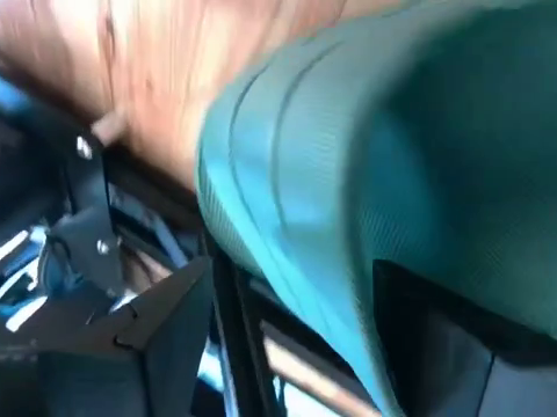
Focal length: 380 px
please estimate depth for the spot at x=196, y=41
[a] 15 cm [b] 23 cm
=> [a]
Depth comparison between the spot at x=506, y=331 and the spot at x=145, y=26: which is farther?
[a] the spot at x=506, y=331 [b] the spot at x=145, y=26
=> [b]
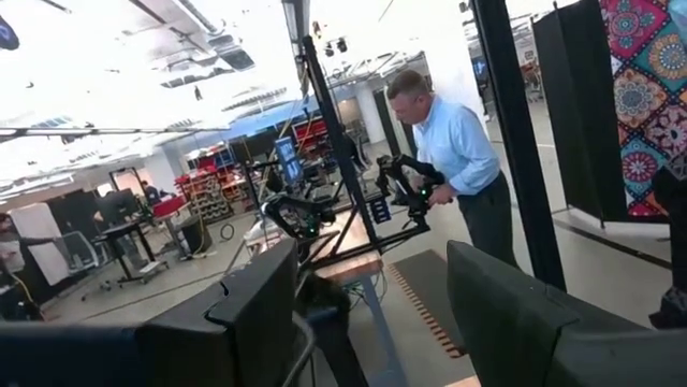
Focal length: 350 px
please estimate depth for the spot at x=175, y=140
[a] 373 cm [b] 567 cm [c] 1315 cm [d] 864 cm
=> [b]
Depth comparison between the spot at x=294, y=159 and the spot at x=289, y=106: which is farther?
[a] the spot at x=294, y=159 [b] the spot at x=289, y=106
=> [b]
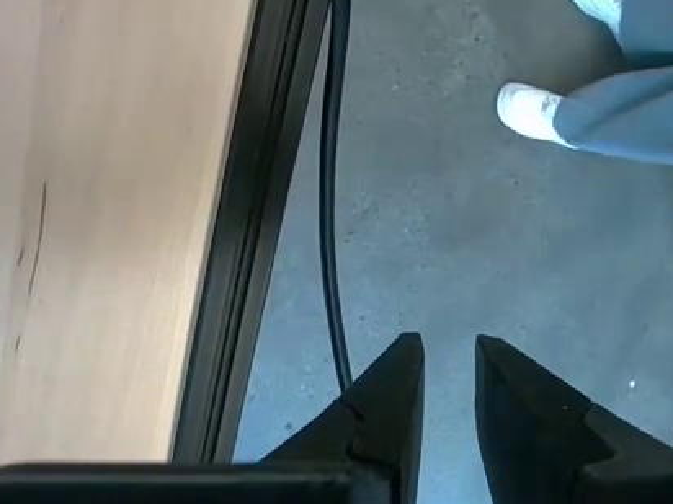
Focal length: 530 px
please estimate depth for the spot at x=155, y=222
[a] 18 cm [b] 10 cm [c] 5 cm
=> [a]
